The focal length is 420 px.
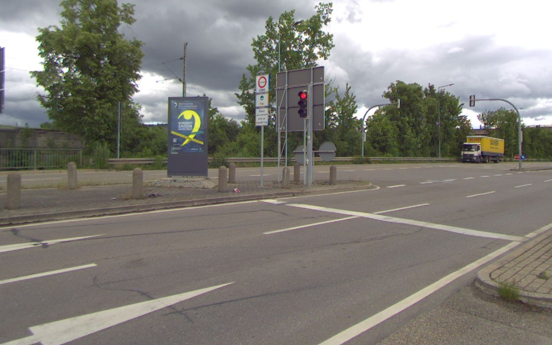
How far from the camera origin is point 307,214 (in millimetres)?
9092

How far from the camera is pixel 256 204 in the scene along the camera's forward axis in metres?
10.3

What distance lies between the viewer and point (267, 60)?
36292 millimetres

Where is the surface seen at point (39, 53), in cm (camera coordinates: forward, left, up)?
(2244, 1310, 630)

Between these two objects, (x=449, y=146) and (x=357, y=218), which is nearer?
(x=357, y=218)

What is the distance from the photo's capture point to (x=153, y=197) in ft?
32.4

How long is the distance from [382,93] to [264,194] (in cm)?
4674

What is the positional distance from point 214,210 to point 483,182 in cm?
1369

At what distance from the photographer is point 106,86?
2430 centimetres

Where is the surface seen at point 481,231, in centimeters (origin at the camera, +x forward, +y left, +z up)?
(773, -372, -102)

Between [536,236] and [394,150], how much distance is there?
157 ft

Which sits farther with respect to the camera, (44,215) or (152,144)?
(152,144)

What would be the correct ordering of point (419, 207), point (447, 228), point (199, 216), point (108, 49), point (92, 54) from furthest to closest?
1. point (92, 54)
2. point (108, 49)
3. point (419, 207)
4. point (199, 216)
5. point (447, 228)

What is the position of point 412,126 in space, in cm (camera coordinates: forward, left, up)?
(5670, -1852, 603)

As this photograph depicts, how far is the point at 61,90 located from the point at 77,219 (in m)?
17.3

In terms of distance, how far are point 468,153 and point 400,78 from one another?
19755 millimetres

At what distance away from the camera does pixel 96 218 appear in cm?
802

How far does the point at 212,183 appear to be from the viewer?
13346 millimetres

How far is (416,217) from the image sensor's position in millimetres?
8957

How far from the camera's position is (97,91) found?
23990 mm

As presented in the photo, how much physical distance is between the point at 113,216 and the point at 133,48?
19284mm

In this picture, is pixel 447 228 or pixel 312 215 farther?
pixel 312 215

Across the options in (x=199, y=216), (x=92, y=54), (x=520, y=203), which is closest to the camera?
(x=199, y=216)
